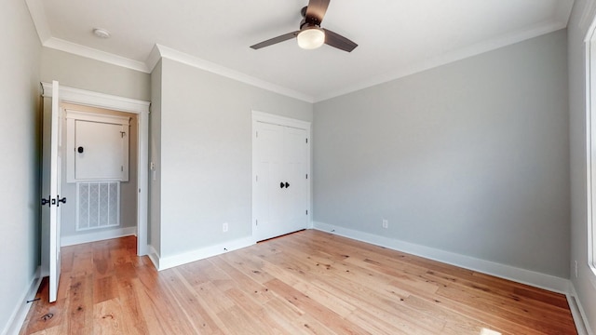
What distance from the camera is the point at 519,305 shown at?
203 cm

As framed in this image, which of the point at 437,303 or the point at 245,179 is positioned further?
the point at 245,179

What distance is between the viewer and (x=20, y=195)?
72.9 inches

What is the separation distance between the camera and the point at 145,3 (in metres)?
1.99

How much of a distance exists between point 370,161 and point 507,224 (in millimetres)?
1757

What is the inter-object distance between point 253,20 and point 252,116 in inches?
61.8

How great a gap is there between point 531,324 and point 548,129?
68.7 inches

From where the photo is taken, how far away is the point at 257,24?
2.29 meters

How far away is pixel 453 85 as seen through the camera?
2.87 meters

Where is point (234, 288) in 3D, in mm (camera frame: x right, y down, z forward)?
(-622, 1176, 2328)

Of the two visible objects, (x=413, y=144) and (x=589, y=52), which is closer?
(x=589, y=52)

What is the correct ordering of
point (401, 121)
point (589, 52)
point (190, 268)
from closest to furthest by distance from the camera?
point (589, 52) → point (190, 268) → point (401, 121)

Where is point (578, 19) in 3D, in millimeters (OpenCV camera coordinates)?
(2118, -1120, 1801)

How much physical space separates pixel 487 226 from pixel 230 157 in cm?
323

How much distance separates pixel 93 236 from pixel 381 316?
4307 millimetres

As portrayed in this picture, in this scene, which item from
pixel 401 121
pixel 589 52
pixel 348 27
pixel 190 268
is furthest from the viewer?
pixel 401 121

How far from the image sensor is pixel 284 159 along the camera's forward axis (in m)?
4.17

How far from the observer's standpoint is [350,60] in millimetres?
3027

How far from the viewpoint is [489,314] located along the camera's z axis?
191 centimetres

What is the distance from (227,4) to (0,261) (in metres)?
2.38

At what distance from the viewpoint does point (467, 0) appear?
1.95 metres

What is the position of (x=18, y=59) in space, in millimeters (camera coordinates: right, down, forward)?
(-2066, -801, 1763)
